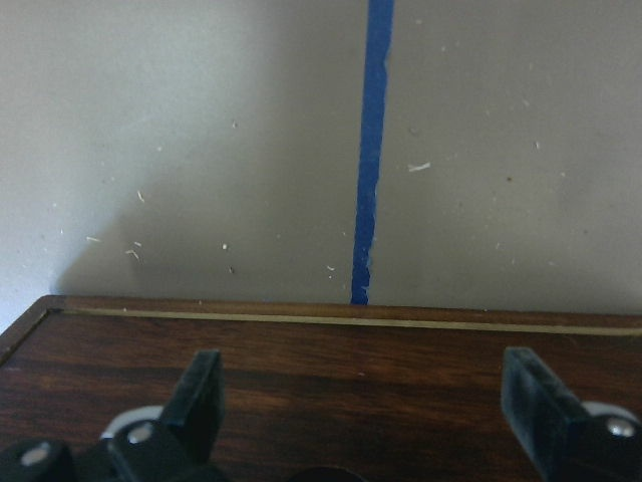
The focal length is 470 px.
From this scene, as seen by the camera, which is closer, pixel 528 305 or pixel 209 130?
pixel 209 130

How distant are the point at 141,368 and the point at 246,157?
11.2 cm

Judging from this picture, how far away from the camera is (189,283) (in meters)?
0.262

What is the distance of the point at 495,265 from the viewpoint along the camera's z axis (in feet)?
0.786

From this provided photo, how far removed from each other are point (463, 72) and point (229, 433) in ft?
0.582

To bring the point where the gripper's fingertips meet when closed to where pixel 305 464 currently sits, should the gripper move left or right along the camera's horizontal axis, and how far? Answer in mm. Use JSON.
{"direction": "left", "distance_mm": 21}

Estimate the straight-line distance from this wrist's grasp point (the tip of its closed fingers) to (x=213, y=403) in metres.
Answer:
0.052

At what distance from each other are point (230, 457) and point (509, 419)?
107 mm

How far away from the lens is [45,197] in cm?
24.1

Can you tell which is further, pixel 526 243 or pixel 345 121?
pixel 526 243

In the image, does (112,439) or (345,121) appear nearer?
(112,439)

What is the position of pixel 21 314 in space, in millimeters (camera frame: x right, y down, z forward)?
(-188, 46, 285)

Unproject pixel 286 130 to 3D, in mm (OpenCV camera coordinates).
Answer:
(-19, -50, 213)

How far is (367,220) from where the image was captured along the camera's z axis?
0.233m

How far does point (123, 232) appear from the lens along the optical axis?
0.248 metres

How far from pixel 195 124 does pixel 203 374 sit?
128 millimetres

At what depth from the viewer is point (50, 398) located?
20.9 centimetres

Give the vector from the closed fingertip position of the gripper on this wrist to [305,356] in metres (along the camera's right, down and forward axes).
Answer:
(-0.023, 0.018, 0.069)

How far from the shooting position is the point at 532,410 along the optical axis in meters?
0.122

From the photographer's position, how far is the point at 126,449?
0.302 ft

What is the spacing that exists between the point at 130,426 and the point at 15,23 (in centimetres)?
18.9

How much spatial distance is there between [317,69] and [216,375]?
0.427 ft

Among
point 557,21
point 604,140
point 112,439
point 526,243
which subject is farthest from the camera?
point 526,243

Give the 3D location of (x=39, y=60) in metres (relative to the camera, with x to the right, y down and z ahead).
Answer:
(-0.128, -0.079, 0.206)

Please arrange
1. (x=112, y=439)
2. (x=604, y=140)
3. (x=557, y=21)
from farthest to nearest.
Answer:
(x=604, y=140) > (x=557, y=21) > (x=112, y=439)

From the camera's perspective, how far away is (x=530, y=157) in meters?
0.210

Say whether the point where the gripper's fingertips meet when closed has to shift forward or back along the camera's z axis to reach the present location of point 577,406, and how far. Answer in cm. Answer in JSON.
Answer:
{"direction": "back", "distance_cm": 5.2}
